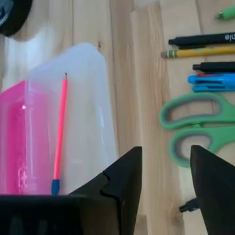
<question>The gripper tips — how far from the green scissors seen at (x=225, y=126) in cm? Round it.</question>
<answer>11</answer>
